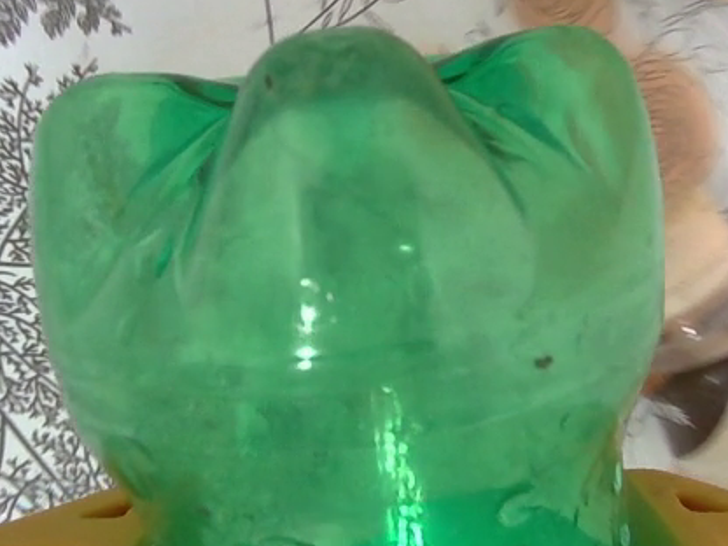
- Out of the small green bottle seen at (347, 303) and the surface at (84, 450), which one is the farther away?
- The surface at (84, 450)
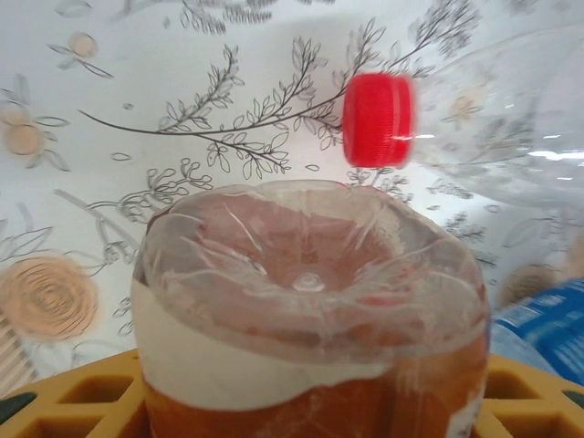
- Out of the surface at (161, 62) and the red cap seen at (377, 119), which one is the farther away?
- The surface at (161, 62)
